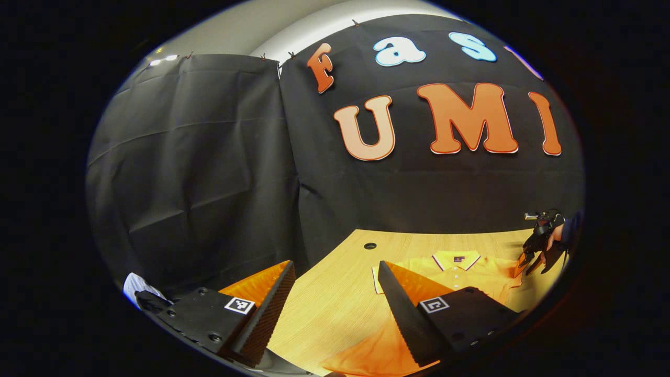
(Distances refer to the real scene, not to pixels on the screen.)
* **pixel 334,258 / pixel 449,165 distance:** 23 inches
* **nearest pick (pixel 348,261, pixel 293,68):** pixel 348,261
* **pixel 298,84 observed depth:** 29 inches
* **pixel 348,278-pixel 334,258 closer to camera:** pixel 348,278
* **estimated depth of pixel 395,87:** 20 inches
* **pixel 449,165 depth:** 20 inches
